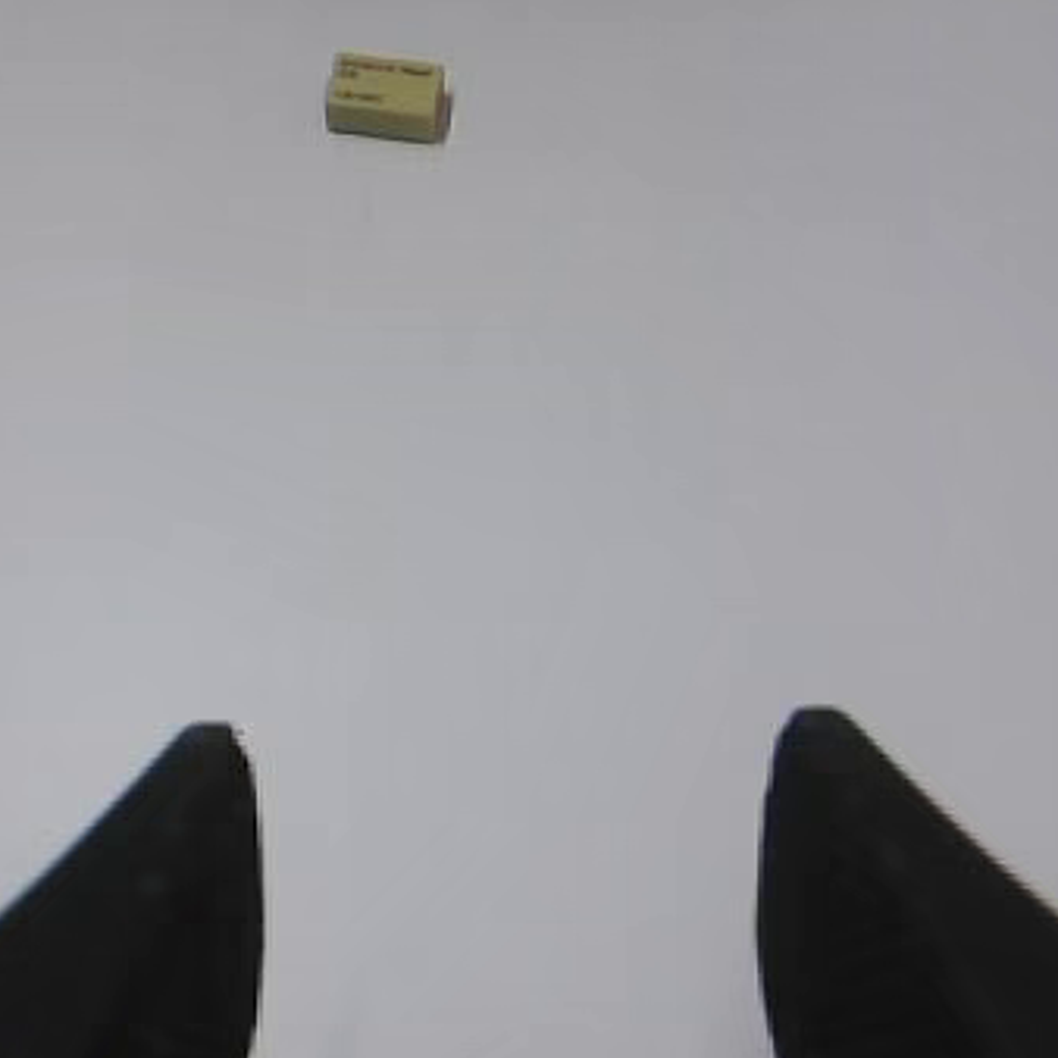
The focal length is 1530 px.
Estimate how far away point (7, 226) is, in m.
0.419
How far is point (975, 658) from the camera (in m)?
0.360
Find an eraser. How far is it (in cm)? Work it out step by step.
Location: (380, 95)
Edges: (327, 91), (445, 104)
Size in the image = √((445 - 327)² + (104 - 91)²) = 119 px
Actual size ≈ 3.4 cm
Distance from the camera = focal length · actual size / size in the image = 1530 · 3.4 / 119 = 43.7 cm
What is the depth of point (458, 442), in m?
0.387
